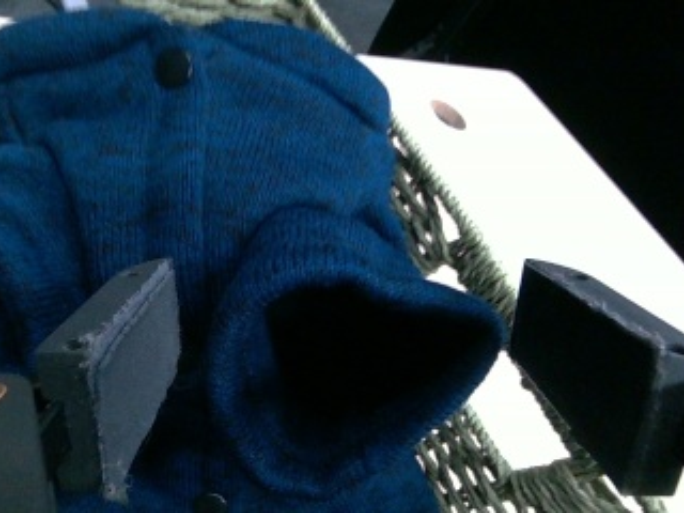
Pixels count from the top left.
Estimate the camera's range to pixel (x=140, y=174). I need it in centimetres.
That's 12.4 cm.
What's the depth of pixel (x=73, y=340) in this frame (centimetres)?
I'd say 6.1 cm.
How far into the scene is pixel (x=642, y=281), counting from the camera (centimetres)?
Somewhere near 51.4 cm.
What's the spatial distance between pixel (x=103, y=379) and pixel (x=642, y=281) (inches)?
About 22.5 in, straight-line.
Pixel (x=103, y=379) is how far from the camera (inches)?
2.5 in or so.
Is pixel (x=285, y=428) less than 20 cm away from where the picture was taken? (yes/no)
Yes
